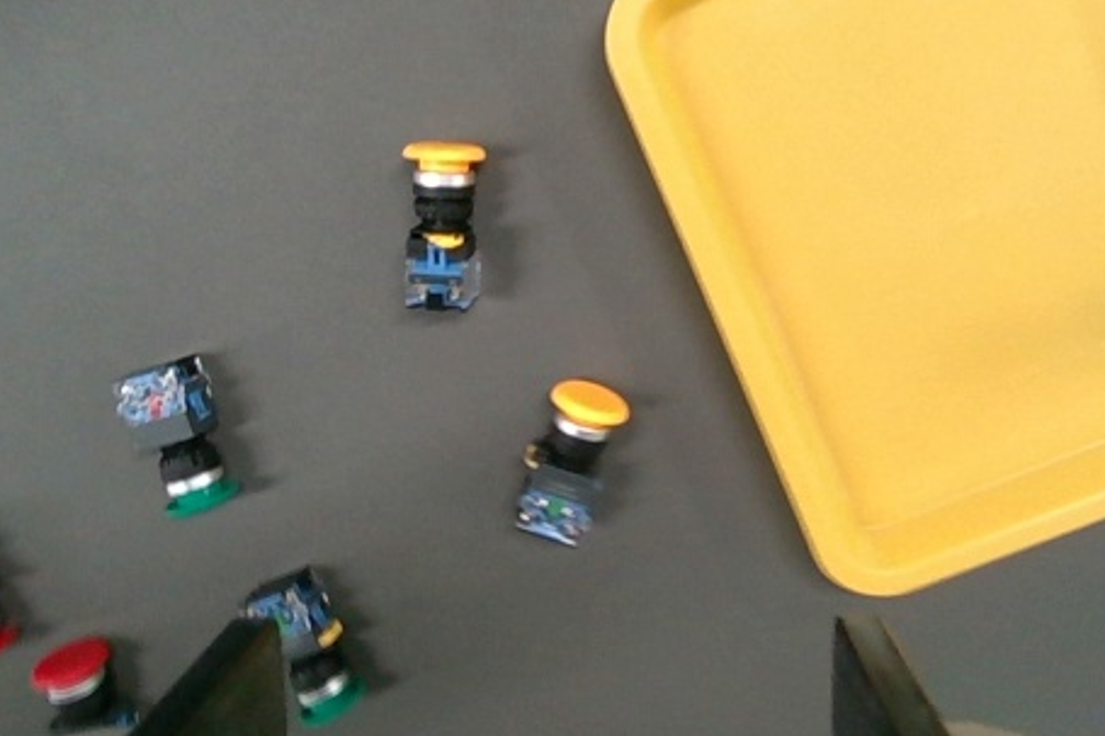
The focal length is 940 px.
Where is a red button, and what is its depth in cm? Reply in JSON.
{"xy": [74, 661], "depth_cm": 51.8}
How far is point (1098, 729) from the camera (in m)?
0.528
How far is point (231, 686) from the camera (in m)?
0.132
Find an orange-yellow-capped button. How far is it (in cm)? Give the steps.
Position in the image: (586, 402)
Opposite edges: (553, 386), (623, 421)
Span in the image = sqrt((623 - 553)^2 + (421 - 386)^2) = 78 px
Real span ≈ 3.9 cm
Distance from the camera = focal length * real span / span in the image = 940 * 3.9 / 78 = 47.0 cm
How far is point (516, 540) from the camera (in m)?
0.515
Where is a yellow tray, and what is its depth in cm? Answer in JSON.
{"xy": [948, 103], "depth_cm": 45.0}
